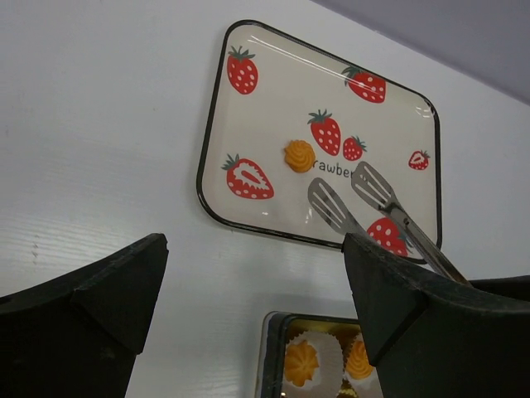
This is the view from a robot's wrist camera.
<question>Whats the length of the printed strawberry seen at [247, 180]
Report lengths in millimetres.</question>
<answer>I make the printed strawberry seen at [247, 180] about 66 millimetres.</answer>
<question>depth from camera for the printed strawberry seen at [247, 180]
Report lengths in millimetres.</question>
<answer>That's 371 millimetres.</answer>
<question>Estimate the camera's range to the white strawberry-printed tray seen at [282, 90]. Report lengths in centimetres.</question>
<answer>Somewhere near 41.6 centimetres.</answer>
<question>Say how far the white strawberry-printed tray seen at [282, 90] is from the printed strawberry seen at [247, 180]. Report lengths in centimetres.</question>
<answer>Looks like 13.3 centimetres.</answer>
